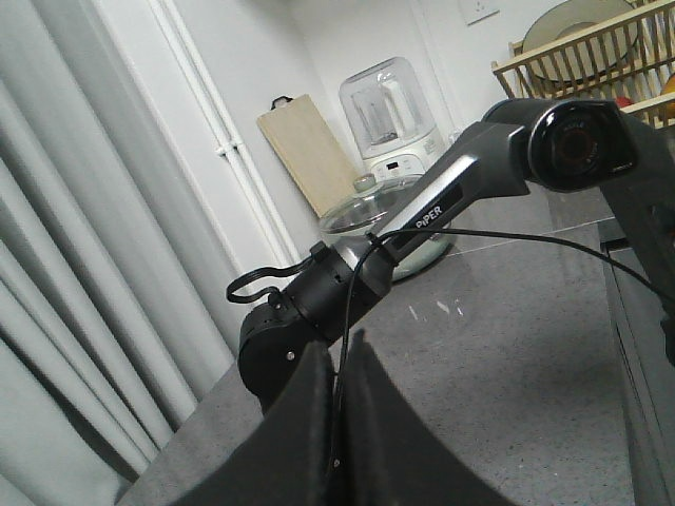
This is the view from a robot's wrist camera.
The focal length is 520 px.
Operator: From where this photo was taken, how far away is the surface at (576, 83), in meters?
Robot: The surface at (576, 83) sits about 1.068 m away.
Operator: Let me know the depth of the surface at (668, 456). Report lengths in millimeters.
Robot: Looks like 448 mm.
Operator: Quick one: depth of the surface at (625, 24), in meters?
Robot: Roughly 0.948 m.
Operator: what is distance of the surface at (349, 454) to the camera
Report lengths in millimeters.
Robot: The surface at (349, 454) sits about 92 mm away.
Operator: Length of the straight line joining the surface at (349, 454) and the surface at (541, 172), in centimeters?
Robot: They're about 29.2 cm apart.
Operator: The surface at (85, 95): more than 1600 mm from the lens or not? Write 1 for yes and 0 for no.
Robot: 0
